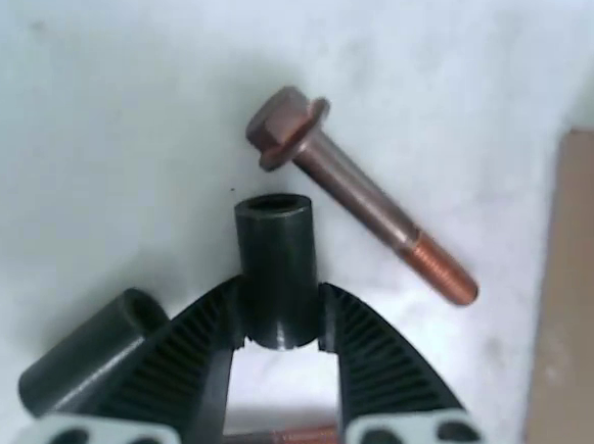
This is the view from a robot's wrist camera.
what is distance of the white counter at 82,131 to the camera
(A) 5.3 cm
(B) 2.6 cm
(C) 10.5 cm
C
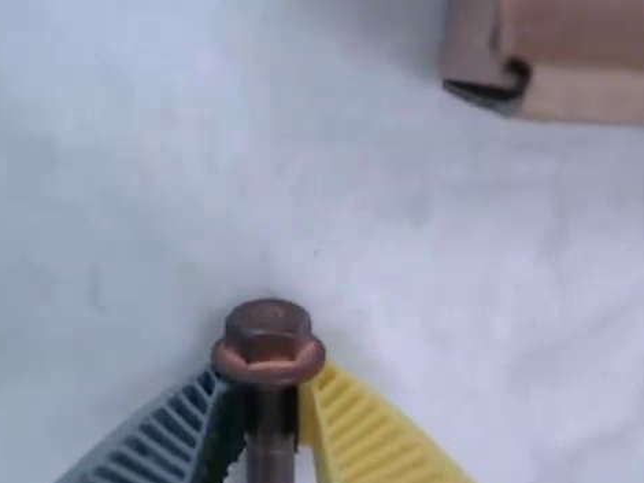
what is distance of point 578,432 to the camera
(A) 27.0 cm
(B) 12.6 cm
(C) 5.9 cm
B
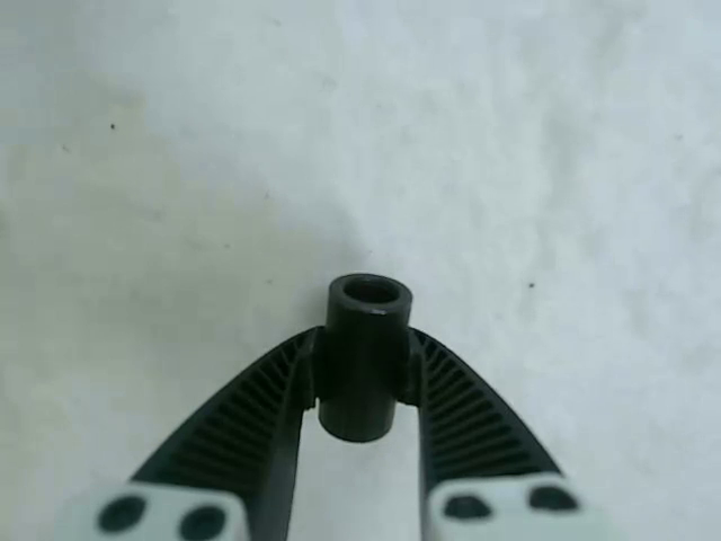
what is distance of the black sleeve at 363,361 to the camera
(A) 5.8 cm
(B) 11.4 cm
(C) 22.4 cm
B
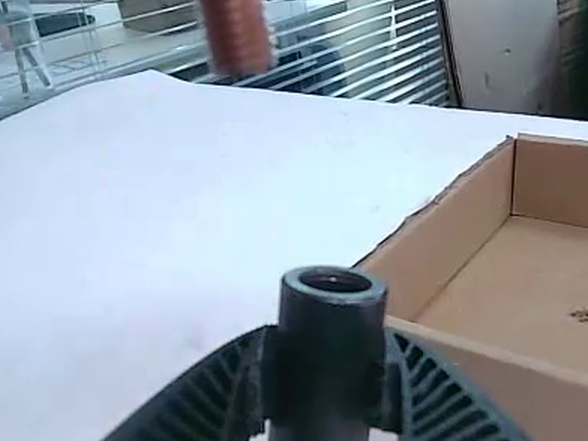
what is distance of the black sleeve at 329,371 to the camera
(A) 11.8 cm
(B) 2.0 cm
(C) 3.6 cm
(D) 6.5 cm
A
